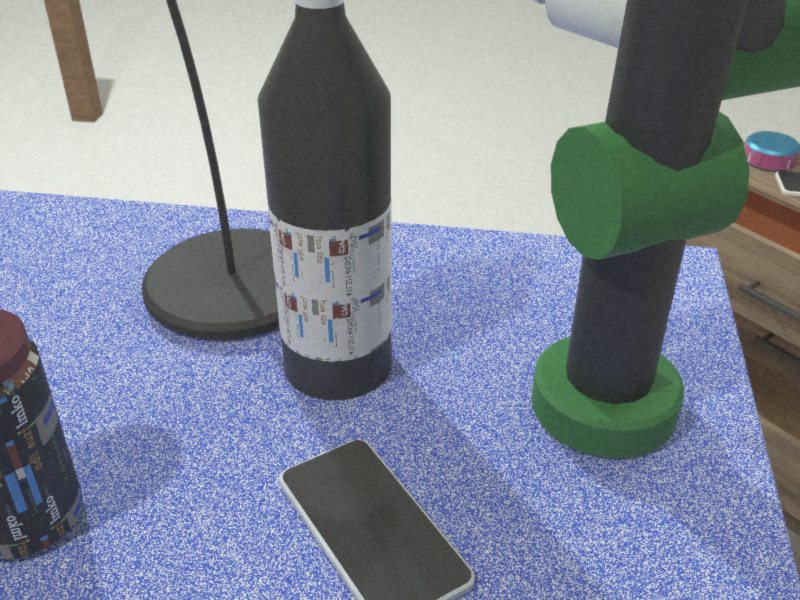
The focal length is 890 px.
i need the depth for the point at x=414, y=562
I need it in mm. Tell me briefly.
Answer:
Estimated at 557 millimeters.
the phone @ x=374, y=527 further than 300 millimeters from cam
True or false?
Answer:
True.
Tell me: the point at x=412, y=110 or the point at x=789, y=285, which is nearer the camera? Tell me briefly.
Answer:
Should be the point at x=789, y=285.
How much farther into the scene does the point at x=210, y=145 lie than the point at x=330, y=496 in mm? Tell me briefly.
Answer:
The point at x=210, y=145 sits 123 millimeters further back.
